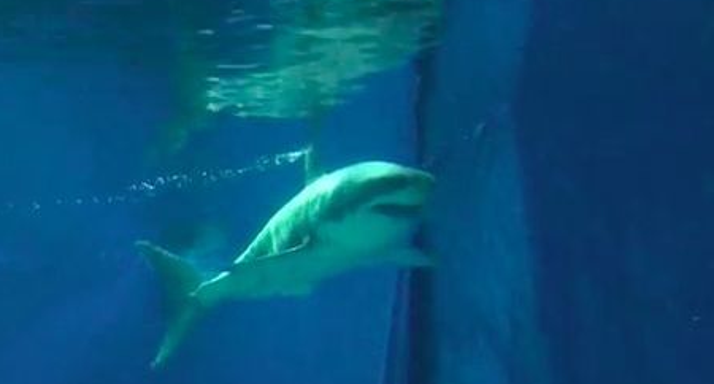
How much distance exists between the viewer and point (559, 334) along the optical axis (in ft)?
40.2

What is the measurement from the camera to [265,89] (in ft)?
71.7

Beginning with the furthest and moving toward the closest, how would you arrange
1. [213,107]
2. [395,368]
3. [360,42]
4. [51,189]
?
[51,189] → [213,107] → [360,42] → [395,368]

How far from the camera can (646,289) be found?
11.6 meters

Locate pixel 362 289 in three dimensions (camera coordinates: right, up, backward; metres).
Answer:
(0.14, -2.43, -25.49)

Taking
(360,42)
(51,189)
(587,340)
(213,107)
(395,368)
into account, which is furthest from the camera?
(51,189)

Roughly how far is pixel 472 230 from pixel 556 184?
210 centimetres

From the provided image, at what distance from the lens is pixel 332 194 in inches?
401

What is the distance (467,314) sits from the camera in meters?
13.9

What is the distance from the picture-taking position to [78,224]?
34.3m

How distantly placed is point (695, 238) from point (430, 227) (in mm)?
4222

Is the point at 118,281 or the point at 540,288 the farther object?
the point at 118,281

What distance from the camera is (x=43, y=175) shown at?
30550 mm

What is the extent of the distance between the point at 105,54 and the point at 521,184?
31.1 feet

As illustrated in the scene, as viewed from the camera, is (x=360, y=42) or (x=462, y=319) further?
(x=360, y=42)

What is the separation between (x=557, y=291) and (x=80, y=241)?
24.2 m

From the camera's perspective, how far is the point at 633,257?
11688 millimetres

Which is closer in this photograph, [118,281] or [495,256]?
[495,256]

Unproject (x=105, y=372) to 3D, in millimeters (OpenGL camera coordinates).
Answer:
(-6963, -4987, -28355)

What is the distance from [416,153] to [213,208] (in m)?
17.1

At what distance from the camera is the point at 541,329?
12475 millimetres

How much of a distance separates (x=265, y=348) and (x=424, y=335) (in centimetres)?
1429

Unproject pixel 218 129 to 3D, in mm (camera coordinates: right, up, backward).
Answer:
(-3620, 1634, -26699)
